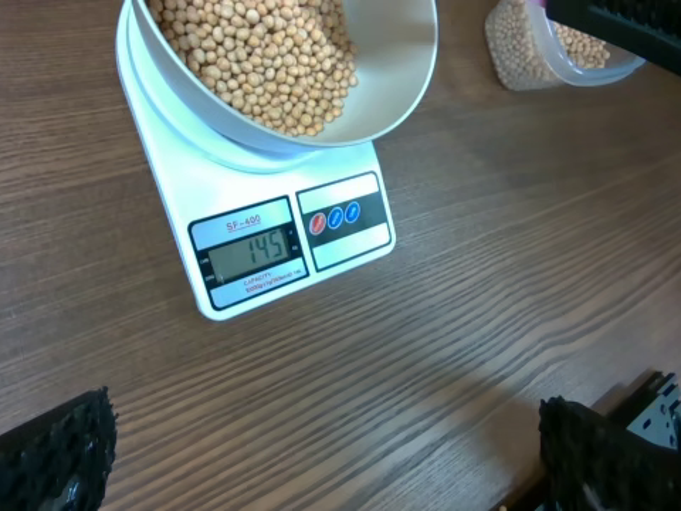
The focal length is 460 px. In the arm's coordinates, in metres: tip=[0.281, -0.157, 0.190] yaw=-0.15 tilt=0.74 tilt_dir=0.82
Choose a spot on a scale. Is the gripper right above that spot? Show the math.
Scale: pixel (278, 217)
Spot straight below the gripper: (178, 351)
Error right in the image ≈ 0.053 m
Error up in the image ≈ 0.084 m
Image right, in the arm's axes = (cos(yaw), sin(yaw)) = (cos(-0.15), sin(-0.15)) = (0.989, -0.149)
Image up, in the arm's axes = (-sin(yaw), cos(yaw)) = (0.149, 0.989)
Move = error right × image right + error up × image up = 0.053 × (0.989, -0.149) + 0.084 × (0.149, 0.989) = (0.065, 0.075) m
Goal = tip + move = (0.281, -0.157) + (0.065, 0.075) = (0.346, -0.082) m
Length of the move = √(0.065² + 0.075²) = 0.099 m
Lined up (within 0.02 m)? 0.099 ≥ 0.02, so no
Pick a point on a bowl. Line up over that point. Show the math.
Bowl: pixel (392, 26)
Spot straight below the gripper: (178, 351)
Error right in the image ≈ 0.103 m
Error up in the image ≈ 0.201 m
Image right, in the arm's axes = (cos(yaw), sin(yaw)) = (cos(-0.15), sin(-0.15)) = (0.989, -0.149)
Image up, in the arm's axes = (-sin(yaw), cos(yaw)) = (0.149, 0.989)
Move = error right × image right + error up × image up = 0.103 × (0.989, -0.149) + 0.201 × (0.149, 0.989) = (0.132, 0.183) m
Goal = tip + move = (0.281, -0.157) + (0.132, 0.183) = (0.413, 0.026) m
Length of the move = √(0.132² + 0.183²) = 0.226 m
Already lined up (within 0.02 m)? 0.226 ≥ 0.02, so no
